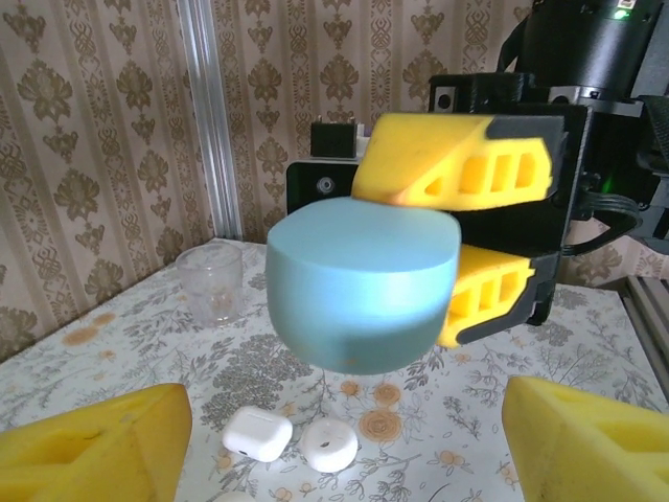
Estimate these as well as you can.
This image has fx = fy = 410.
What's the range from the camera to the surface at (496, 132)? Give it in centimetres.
The surface at (496, 132) sits about 10.9cm away.
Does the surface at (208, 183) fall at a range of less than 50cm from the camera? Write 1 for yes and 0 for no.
0
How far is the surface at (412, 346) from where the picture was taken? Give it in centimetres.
Close to 8.0cm.
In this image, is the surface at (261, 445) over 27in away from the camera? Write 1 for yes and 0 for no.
0
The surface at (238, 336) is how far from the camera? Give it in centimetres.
Roughly 51.6cm.
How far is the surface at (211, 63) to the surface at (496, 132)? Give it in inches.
The distance is about 29.2in.
